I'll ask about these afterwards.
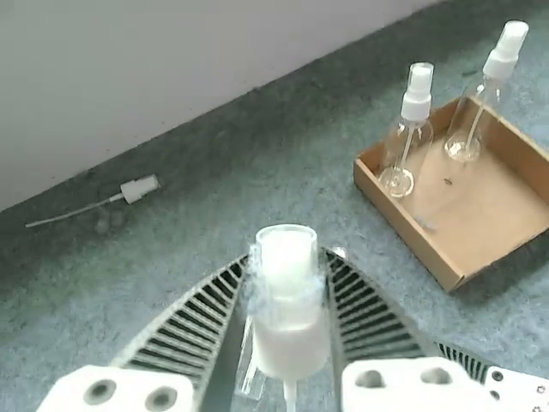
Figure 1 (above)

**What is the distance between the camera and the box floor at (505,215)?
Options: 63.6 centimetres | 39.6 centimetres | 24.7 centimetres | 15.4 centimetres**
39.6 centimetres

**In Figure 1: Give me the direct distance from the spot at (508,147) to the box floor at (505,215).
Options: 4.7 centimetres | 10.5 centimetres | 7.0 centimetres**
7.0 centimetres

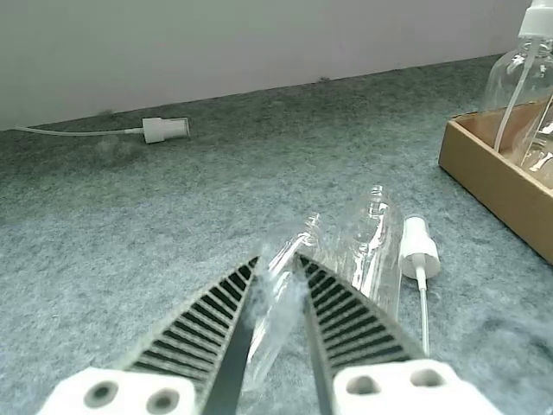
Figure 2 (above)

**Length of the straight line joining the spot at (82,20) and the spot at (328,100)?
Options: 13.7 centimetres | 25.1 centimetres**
25.1 centimetres

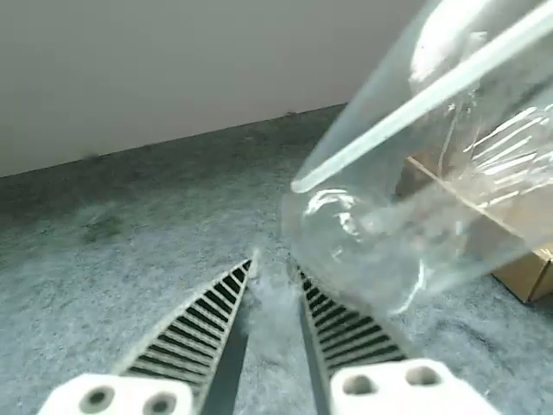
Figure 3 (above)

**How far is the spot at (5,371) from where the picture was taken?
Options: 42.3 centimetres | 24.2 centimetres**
24.2 centimetres

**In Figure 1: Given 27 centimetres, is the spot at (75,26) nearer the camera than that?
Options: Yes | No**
No

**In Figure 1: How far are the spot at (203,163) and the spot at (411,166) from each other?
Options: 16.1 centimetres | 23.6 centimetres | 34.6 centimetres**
23.6 centimetres

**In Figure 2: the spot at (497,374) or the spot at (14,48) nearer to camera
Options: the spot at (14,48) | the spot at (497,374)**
the spot at (497,374)

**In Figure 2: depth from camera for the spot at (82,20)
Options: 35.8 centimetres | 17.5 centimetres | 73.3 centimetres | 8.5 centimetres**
35.8 centimetres

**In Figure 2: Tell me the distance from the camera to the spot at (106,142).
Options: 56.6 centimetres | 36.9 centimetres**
36.9 centimetres

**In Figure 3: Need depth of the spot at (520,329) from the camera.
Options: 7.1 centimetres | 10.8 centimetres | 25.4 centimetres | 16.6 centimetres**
25.4 centimetres

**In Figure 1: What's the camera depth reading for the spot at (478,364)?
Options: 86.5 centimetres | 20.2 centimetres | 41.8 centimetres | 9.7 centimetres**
20.2 centimetres

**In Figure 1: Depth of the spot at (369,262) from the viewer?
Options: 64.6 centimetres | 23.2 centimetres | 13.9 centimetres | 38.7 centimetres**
38.7 centimetres

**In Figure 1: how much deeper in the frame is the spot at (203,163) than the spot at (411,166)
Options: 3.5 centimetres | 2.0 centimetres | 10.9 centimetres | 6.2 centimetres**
6.2 centimetres

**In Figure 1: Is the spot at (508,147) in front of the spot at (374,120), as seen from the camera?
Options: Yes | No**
Yes

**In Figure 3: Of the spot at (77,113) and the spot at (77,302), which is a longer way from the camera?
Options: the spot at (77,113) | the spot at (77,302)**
the spot at (77,113)

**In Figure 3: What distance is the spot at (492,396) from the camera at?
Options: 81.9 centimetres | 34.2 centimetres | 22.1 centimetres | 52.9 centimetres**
22.1 centimetres

